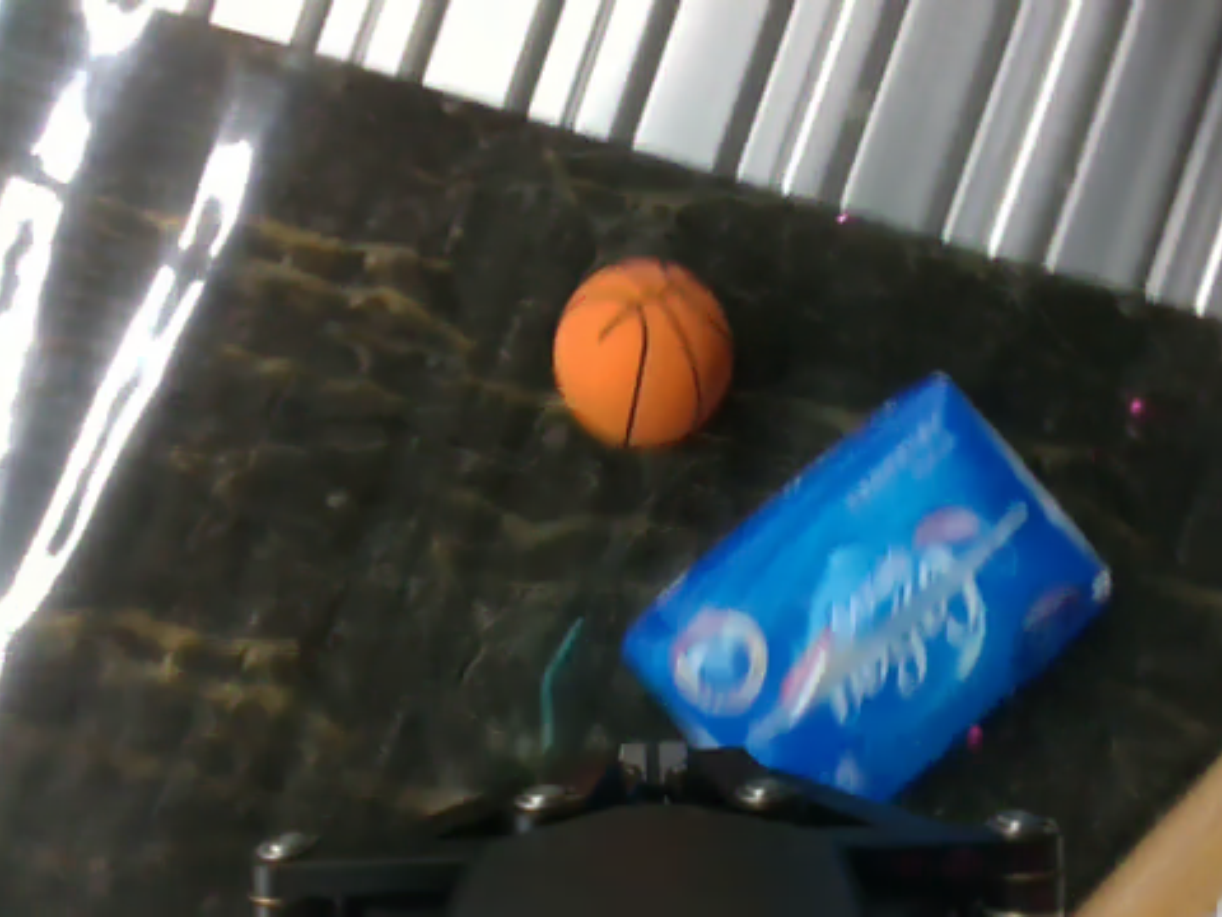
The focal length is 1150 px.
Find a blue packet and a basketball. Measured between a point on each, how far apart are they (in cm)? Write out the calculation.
Blue packet: at (897, 594), depth ≈ 36.8 cm
Basketball: at (642, 340), depth ≈ 36.2 cm
Gap in the image plane ≈ 11.5 cm
Depth gap = 36.8 - 36.2 = 0.6 cm
Total distance = √(gap in the image plane² + depth gap²) = √(11.5² + 0.6²) = 11.5 cm
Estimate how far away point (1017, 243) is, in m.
0.425
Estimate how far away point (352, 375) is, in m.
0.415
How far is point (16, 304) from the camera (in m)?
0.410
